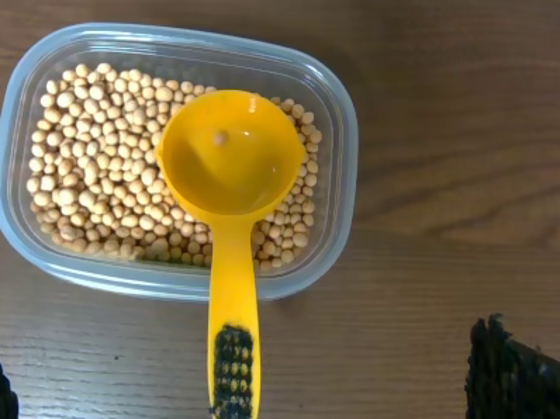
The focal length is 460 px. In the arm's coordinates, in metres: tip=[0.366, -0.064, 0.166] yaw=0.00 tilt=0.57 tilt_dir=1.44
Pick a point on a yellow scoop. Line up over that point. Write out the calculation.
Yellow scoop: pixel (230, 149)
Where the gripper would land: (204, 339)
Offset right in the image ~ 0.013 m
Offset up in the image ~ 0.091 m
Image right, in the arm's axes = (cos(yaw), sin(yaw)) = (cos(0.00), sin(0.00)) = (1.000, 0.000)
Image up, in the arm's axes = (-sin(yaw), cos(yaw)) = (0.000, 1.000)
Move = offset right * image right + offset up * image up = 0.013 * (1.000, 0.000) + 0.091 * (0.000, 1.000) = (0.013, 0.091) m
New position = tip + move = (0.366, -0.064) + (0.013, 0.091) = (0.379, 0.027) m
Distance to move = sqrt(0.013**2 + 0.091**2) = 0.092 m
Lined up already (within 0.02 m)? 0.092 >= 0.02, so no
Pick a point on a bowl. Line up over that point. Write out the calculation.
Bowl: pixel (225, 62)
Where the gripper would land: (204, 339)
Offset right in the image ~ 0.010 m
Offset up in the image ~ 0.131 m
Image right, in the arm's axes = (cos(yaw), sin(yaw)) = (cos(0.00), sin(0.00)) = (1.000, 0.000)
Image up, in the arm's axes = (-sin(yaw), cos(yaw)) = (0.000, 1.000)
Move = offset right * image right + offset up * image up = 0.010 * (1.000, 0.000) + 0.131 * (0.000, 1.000) = (0.010, 0.131) m
New position = tip + move = (0.366, -0.064) + (0.010, 0.131) = (0.376, 0.067) m
Distance to move = sqrt(0.010**2 + 0.131**2) = 0.131 m
Lined up already (within 0.02 m)? 0.131 >= 0.02, so no
